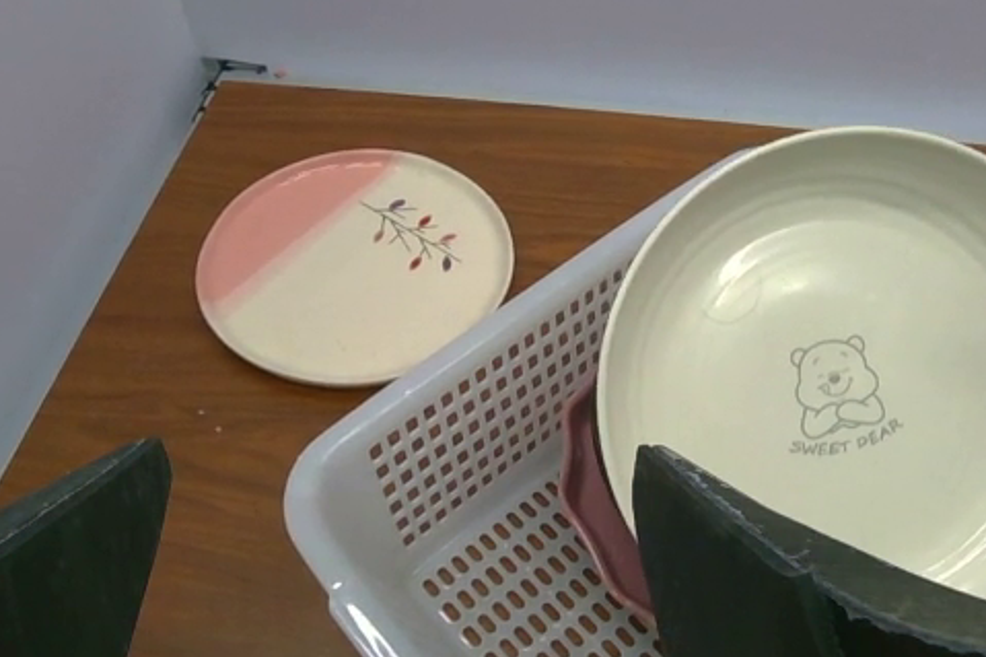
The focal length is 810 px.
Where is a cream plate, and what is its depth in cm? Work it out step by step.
Position in the image: (357, 256)
Edges: (229, 347), (470, 181)
Size in the image = √((470 − 229)² + (347 − 181)²) = 293 px
Actual size ≈ 20.3 cm
Depth = focal length × actual size ÷ size in the image = 810 × 20.3 ÷ 293 = 56.1 cm
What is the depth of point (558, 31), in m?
0.637
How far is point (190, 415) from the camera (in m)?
0.476
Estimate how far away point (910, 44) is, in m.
0.593
